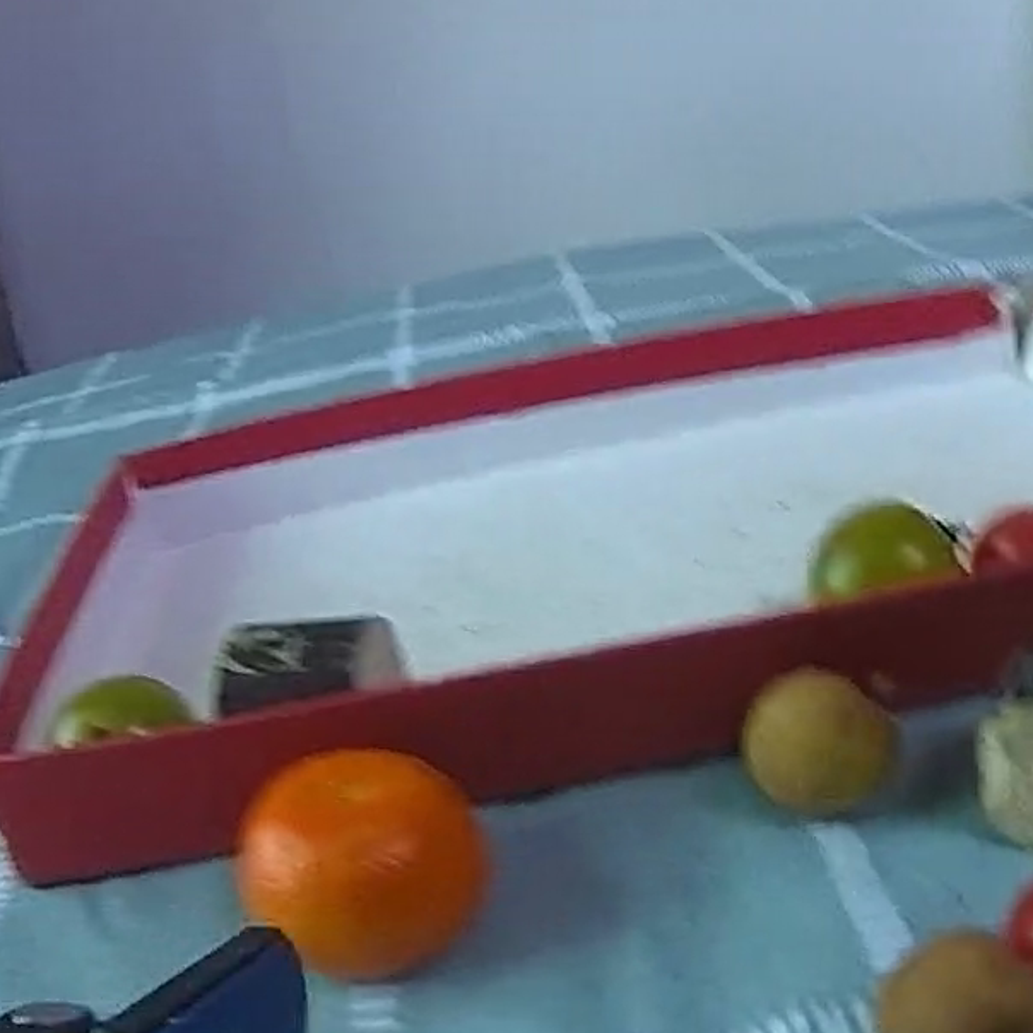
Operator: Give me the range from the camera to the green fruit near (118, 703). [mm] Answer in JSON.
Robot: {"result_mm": 248}
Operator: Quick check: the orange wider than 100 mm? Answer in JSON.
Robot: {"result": false}
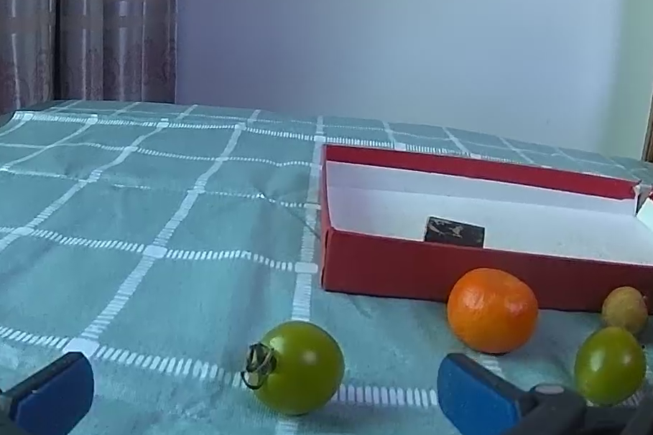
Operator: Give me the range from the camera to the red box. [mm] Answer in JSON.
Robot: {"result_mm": 373}
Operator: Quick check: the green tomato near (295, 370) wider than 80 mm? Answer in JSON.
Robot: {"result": false}
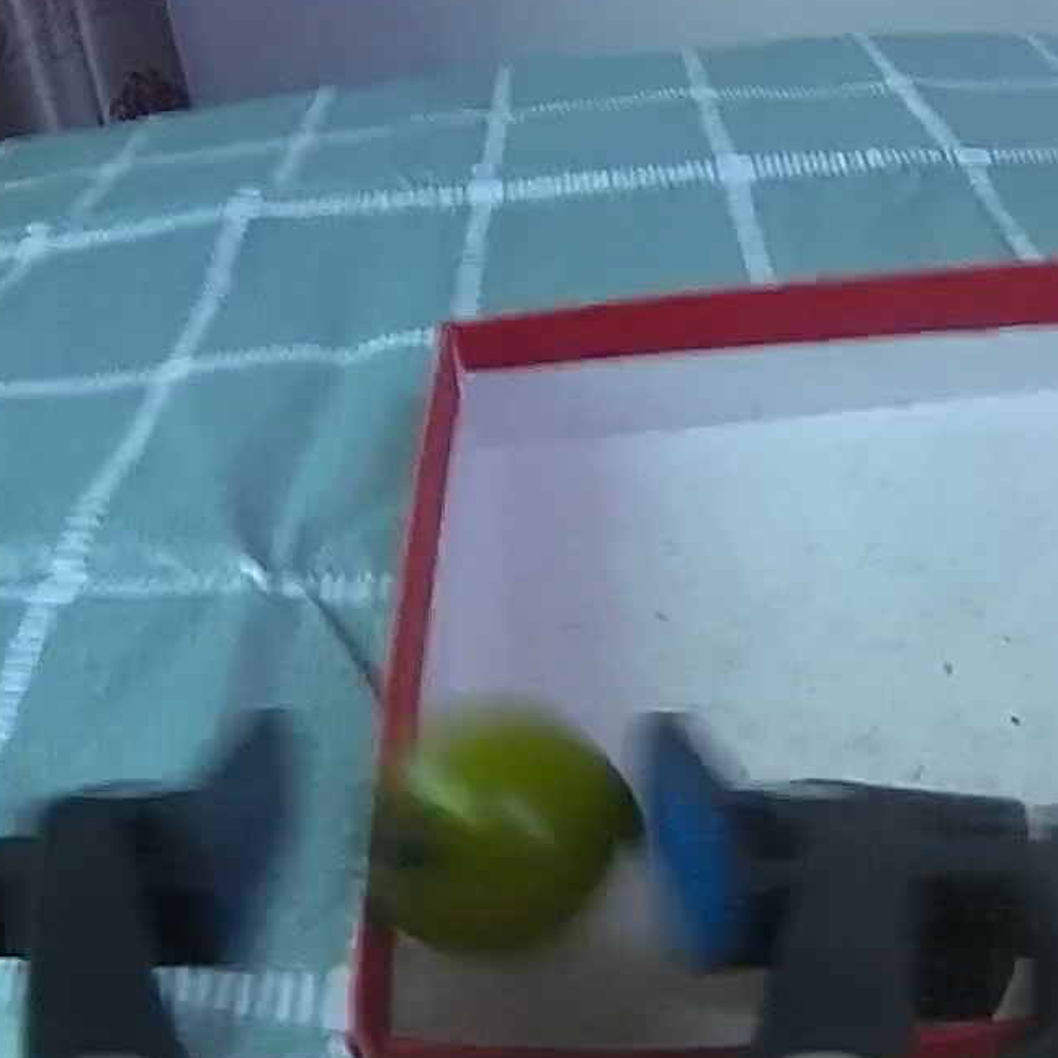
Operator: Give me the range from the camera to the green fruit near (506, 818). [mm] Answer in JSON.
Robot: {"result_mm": 137}
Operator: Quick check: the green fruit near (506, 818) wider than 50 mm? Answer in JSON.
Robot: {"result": false}
